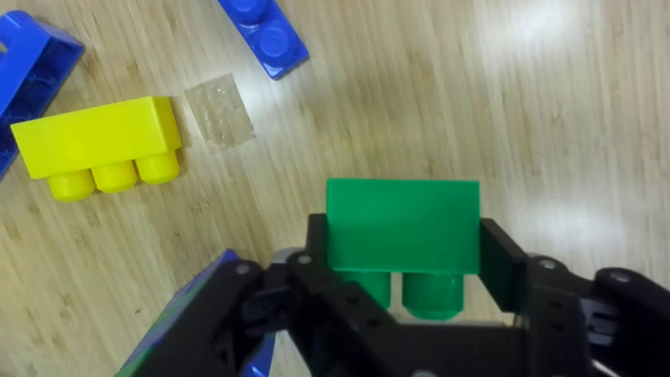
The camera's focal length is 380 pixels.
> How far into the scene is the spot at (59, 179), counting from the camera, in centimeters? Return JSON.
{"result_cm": 26.4}
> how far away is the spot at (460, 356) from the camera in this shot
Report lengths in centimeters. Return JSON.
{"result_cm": 8.5}
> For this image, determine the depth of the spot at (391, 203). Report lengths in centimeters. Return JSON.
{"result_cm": 15.3}
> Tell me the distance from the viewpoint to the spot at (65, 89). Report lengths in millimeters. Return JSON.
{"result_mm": 278}
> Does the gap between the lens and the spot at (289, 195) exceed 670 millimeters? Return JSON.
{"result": false}
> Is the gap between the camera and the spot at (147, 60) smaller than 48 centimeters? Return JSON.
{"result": true}
